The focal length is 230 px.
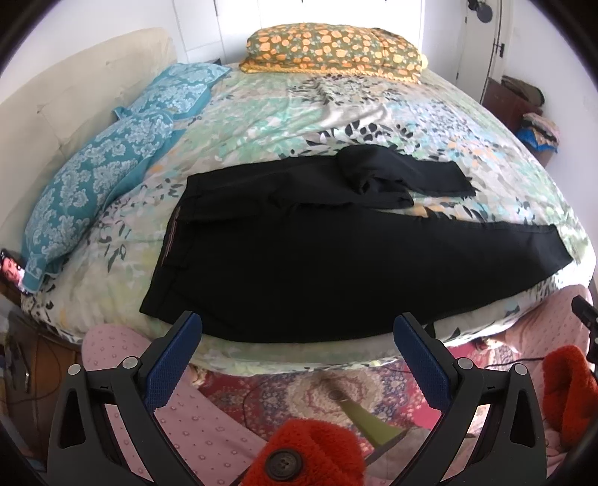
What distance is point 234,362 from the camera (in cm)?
29.1

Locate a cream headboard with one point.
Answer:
(75, 94)

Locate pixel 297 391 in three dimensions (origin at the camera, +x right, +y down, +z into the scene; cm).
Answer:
(0.6, 44.3, 60.9)

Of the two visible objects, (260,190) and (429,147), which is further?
(429,147)

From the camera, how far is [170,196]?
48.8 centimetres

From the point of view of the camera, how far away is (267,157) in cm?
53.7

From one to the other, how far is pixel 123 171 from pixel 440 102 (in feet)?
4.045

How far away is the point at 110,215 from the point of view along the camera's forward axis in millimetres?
471

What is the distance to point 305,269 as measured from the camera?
1.098 feet

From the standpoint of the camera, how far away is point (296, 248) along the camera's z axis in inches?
13.99

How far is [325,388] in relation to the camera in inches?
23.94

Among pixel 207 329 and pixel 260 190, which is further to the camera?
pixel 260 190

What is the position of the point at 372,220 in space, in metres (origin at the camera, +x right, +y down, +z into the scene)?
(0.130, -0.045, 0.374)

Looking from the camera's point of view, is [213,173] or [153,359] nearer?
[153,359]

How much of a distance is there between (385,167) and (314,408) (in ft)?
2.227

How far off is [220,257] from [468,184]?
556 mm

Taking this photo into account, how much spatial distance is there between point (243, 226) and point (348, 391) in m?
0.579

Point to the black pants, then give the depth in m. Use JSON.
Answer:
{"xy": [336, 262], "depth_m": 0.337}

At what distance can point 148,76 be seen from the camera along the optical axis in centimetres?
85.1

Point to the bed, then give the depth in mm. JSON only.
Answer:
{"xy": [299, 112], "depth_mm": 669}
